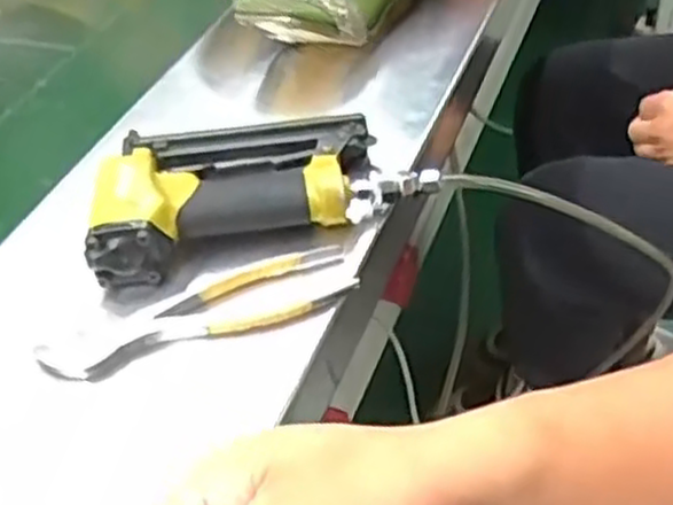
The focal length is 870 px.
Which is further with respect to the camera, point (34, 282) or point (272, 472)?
point (34, 282)

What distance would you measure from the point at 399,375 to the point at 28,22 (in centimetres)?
62.7

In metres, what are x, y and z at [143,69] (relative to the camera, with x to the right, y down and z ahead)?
(-0.252, -0.239, 1.155)

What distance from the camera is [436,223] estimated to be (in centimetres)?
97.8

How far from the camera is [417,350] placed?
109.1 centimetres

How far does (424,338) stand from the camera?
1.080 meters

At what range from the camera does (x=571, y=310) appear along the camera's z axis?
0.971 meters

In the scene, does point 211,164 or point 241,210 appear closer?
point 241,210

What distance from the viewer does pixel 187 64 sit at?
0.758 m

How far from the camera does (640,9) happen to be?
198.0 cm

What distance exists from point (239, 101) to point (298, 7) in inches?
4.08

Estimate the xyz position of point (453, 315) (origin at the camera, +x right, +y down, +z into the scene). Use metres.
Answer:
(0.144, 0.077, 1.065)

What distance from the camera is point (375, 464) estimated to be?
0.285 m

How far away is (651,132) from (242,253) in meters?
0.521

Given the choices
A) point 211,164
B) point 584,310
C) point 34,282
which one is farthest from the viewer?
point 584,310

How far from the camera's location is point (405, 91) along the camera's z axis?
0.712m

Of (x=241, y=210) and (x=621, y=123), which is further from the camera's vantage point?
(x=621, y=123)

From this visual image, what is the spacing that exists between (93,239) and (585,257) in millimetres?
519

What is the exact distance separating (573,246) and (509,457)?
23.80 inches

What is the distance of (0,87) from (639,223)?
64.1 cm

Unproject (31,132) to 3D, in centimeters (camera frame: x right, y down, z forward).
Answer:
(-28.6, -11.2, 83.3)

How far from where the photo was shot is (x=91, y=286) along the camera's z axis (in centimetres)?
56.5

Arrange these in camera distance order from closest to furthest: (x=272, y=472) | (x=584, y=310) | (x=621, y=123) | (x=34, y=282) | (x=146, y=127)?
(x=272, y=472), (x=34, y=282), (x=146, y=127), (x=584, y=310), (x=621, y=123)
